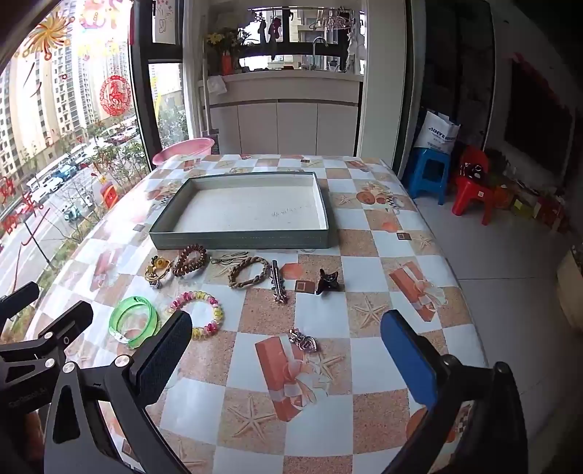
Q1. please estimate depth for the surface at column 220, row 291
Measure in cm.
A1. 28.6 centimetres

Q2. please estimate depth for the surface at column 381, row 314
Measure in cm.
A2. 25.3 centimetres

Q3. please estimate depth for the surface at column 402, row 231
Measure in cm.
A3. 36.7 centimetres

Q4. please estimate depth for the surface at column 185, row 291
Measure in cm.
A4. 28.4 centimetres

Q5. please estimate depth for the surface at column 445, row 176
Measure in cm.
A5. 139.0 centimetres

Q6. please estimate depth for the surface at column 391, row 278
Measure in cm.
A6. 29.4 centimetres

